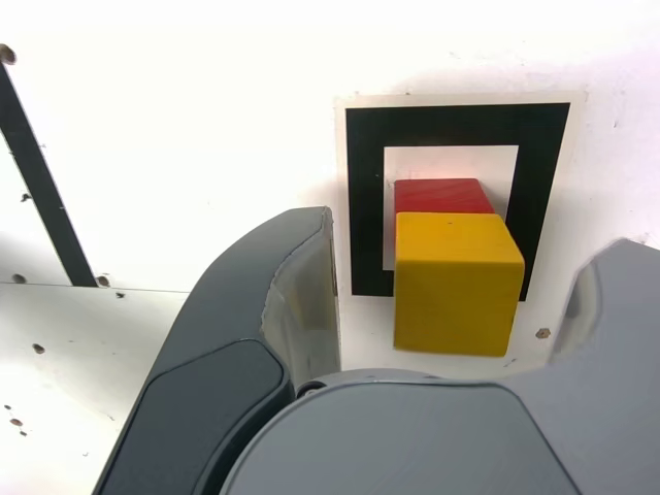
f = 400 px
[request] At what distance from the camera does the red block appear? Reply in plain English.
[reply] It's 7.0 inches away.
